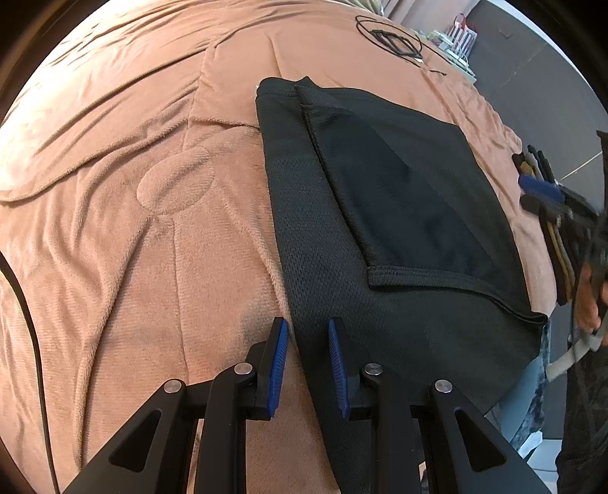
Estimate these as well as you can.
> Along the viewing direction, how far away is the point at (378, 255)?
14.5 cm
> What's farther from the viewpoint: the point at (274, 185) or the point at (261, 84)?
the point at (261, 84)
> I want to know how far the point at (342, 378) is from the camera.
7.5 cm
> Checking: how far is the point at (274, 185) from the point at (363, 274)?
7.9 cm
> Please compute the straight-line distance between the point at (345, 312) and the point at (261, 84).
20.9 cm
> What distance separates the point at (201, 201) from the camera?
14.0 cm
